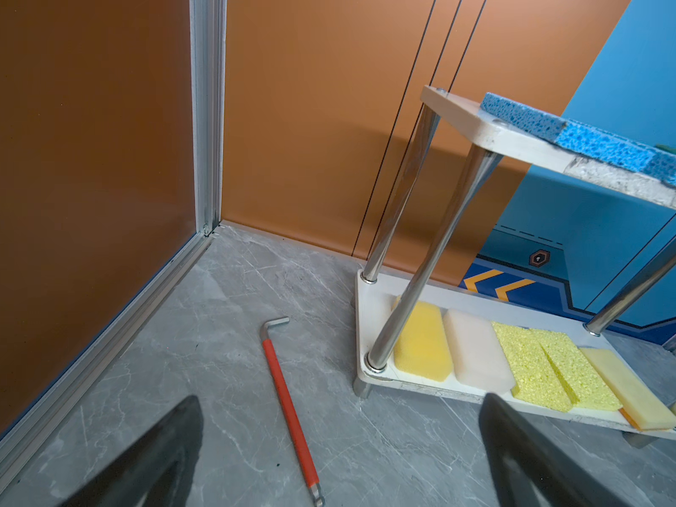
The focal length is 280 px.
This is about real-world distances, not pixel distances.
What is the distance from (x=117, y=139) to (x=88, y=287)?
17.5 centimetres

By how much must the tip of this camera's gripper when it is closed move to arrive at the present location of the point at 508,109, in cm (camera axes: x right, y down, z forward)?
(14.5, -16.5, 14.4)

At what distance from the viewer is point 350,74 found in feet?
1.622

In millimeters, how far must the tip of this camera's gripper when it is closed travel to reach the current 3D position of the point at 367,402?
336

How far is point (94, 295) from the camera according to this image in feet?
1.201

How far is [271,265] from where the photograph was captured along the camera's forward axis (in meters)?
0.559

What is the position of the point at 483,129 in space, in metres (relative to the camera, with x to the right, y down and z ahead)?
(0.101, -0.080, 0.194)

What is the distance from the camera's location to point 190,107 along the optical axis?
49.8 cm

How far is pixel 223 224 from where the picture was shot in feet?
2.110

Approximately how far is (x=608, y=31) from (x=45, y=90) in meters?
0.731

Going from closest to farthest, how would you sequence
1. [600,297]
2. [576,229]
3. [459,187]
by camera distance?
[459,187] < [576,229] < [600,297]

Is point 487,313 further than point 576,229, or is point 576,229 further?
point 576,229

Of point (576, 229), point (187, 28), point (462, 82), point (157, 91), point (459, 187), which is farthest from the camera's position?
point (576, 229)

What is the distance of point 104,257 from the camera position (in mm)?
374

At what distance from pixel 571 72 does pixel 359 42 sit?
0.354m

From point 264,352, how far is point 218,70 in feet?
1.496

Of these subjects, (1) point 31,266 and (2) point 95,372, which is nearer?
(1) point 31,266

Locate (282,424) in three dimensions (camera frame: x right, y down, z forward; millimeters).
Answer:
(-67, 193, 348)

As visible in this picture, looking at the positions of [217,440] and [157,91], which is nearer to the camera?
[217,440]

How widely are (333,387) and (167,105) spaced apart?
0.463m

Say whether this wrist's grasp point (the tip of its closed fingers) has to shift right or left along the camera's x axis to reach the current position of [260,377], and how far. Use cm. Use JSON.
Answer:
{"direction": "left", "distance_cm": 10.5}

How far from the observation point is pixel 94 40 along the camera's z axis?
0.962ft

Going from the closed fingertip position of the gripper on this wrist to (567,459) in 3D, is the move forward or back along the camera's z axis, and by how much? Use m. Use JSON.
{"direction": "back", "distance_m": 0.028}

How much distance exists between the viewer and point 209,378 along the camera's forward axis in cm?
36.8

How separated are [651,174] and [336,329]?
400mm

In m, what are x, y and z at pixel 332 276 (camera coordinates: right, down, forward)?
(-0.011, 0.044, 0.583)

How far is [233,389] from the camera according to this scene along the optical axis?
36.5 cm
